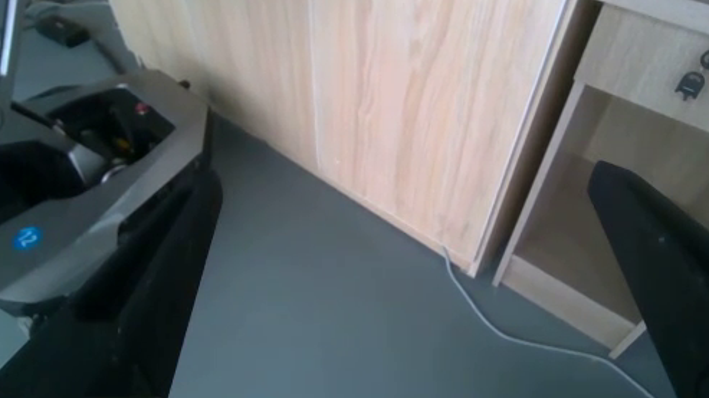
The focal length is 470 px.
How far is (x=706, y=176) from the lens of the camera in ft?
3.011

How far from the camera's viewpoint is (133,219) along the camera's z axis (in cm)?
89.6

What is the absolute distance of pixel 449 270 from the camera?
1026 millimetres

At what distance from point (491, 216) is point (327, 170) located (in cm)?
39.5

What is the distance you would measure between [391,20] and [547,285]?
0.582 m

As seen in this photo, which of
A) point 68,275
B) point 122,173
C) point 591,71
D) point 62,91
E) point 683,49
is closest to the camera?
point 683,49

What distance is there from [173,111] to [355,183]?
0.419m

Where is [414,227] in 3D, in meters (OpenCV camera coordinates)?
(0.129, 0.062, 1.006)

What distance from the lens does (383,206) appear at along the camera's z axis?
103.3cm

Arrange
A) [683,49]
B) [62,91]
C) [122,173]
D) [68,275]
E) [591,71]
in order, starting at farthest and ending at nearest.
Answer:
[62,91]
[122,173]
[68,275]
[591,71]
[683,49]

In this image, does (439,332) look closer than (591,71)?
No

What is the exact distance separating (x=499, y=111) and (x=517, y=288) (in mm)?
440

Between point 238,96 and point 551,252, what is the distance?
0.784 meters

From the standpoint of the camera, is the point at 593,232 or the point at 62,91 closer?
the point at 593,232

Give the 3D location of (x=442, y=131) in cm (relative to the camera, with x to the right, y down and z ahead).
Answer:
(14.9, -11.4, 80.4)

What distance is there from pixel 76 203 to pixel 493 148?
739mm

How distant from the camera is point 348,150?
0.991 metres

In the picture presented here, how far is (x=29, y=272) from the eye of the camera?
0.775m

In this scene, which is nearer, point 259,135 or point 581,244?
point 581,244

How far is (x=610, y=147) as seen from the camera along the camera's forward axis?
1.018m

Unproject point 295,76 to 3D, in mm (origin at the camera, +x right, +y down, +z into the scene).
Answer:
(-118, -245, 957)

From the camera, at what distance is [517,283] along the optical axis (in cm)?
98.3

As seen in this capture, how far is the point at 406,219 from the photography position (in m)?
1.006
